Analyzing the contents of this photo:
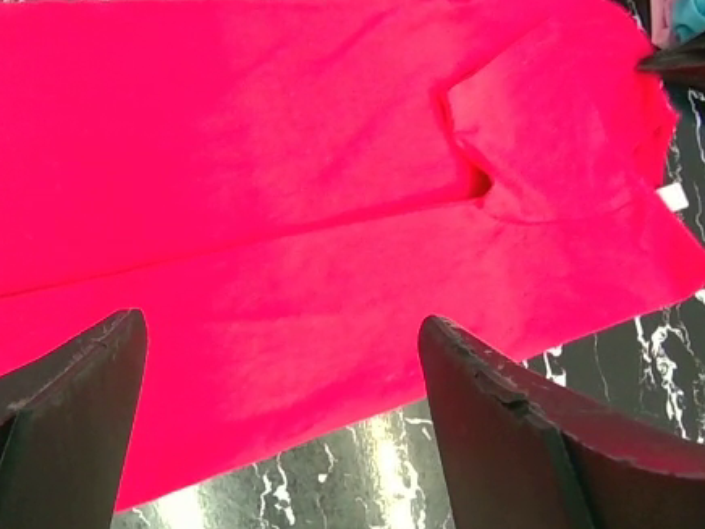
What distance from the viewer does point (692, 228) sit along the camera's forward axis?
26.44 inches

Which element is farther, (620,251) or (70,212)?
(620,251)

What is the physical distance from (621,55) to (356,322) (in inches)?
15.46

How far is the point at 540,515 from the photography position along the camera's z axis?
0.083 m

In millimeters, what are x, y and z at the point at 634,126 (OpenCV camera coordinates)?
(269, -132, 625)

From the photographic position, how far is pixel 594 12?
62.9cm

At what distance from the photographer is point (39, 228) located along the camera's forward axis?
363 mm

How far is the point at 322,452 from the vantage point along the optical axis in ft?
1.441

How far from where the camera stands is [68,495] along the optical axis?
3.73 inches

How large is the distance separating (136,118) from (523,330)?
0.347m

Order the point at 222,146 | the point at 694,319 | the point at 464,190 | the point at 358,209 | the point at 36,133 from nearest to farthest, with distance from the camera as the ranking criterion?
1. the point at 36,133
2. the point at 222,146
3. the point at 358,209
4. the point at 464,190
5. the point at 694,319

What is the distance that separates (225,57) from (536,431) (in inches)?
16.05

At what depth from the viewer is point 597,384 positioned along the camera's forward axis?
576 mm

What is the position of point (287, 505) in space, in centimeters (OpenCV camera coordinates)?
(-4.4, 16.0, 42.2)

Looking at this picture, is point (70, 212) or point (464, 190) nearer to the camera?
point (70, 212)

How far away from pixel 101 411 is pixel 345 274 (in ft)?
1.161

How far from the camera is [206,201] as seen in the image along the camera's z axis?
41.7cm

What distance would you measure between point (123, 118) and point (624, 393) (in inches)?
19.12

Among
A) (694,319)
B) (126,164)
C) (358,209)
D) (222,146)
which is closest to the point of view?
(126,164)

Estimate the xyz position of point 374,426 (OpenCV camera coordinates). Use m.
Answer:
(0.015, 0.116, 0.462)

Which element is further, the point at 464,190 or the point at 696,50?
the point at 696,50

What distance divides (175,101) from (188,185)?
0.059 metres

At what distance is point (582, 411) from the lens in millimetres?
90
